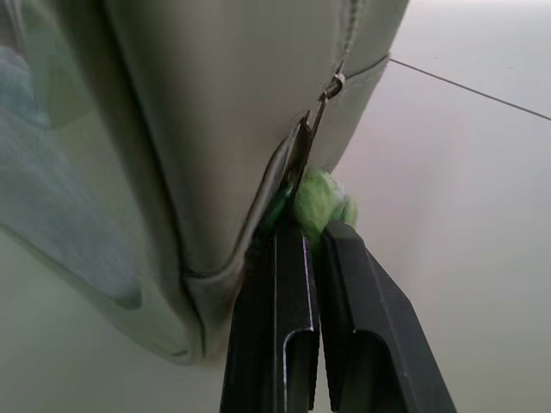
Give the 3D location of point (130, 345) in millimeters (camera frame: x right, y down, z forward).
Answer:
(-47, 47, 113)

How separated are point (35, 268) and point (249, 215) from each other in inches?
4.36

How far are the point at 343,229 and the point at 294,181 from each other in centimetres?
1.7

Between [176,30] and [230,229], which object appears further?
[230,229]

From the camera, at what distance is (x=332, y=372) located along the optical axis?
66 mm

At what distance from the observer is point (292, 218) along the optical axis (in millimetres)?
84

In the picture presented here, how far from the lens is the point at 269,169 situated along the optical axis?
71mm

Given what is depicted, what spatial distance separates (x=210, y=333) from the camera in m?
0.084

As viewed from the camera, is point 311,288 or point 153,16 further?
point 311,288

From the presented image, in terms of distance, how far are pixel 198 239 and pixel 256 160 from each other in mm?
18

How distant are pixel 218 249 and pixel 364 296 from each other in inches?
1.13

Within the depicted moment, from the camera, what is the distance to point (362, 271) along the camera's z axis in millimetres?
67

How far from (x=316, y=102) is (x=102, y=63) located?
0.047 m

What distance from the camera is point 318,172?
0.296ft

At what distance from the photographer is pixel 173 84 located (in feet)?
0.159

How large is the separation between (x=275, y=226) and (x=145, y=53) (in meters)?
0.047

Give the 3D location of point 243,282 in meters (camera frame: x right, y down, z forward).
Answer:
(-0.006, 0.017, 0.075)

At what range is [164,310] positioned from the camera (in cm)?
7.8

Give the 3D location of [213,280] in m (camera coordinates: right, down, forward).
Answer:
(-0.012, 0.015, 0.069)

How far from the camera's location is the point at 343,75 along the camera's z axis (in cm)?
8.5
